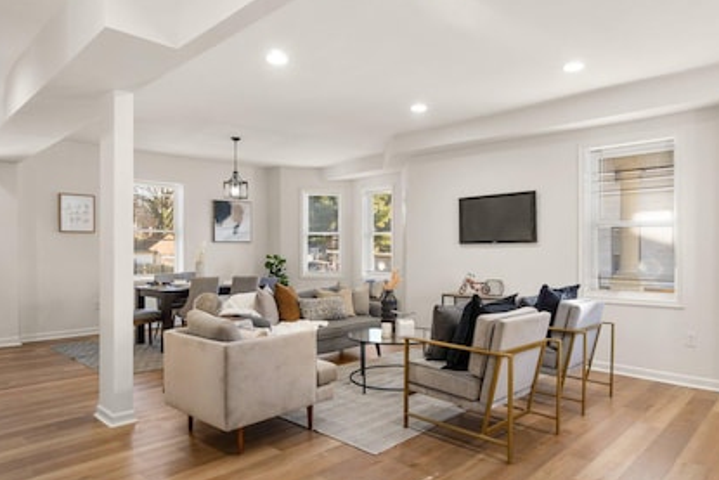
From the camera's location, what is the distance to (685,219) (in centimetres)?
446

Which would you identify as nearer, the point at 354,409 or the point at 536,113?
the point at 354,409

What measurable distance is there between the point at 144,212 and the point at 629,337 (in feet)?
21.6

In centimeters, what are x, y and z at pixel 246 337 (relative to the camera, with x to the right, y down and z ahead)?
(-73, 65, 336)

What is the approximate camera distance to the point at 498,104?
16.8 ft

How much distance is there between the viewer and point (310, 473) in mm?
2783

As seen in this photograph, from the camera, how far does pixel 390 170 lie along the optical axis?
7545 millimetres

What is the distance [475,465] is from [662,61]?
332cm

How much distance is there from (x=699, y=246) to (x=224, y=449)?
424cm

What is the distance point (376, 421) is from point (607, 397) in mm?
2034

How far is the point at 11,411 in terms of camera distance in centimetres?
393

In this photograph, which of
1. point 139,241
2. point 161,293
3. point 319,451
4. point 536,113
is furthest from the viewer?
point 139,241

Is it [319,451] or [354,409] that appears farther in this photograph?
[354,409]

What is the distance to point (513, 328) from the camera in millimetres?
3021

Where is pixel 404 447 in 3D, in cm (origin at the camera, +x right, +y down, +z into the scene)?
(29, 131, 312)

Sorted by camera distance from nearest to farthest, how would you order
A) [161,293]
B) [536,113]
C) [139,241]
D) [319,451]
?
[319,451]
[536,113]
[161,293]
[139,241]

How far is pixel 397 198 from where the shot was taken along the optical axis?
26.3 ft

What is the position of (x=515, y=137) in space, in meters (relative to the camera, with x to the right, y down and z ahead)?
(1.74, -1.12, 5.60)

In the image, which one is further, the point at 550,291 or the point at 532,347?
the point at 550,291

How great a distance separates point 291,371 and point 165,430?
3.31 ft

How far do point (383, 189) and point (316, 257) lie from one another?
5.52ft

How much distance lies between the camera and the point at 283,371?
3264mm

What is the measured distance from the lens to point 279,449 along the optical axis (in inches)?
124
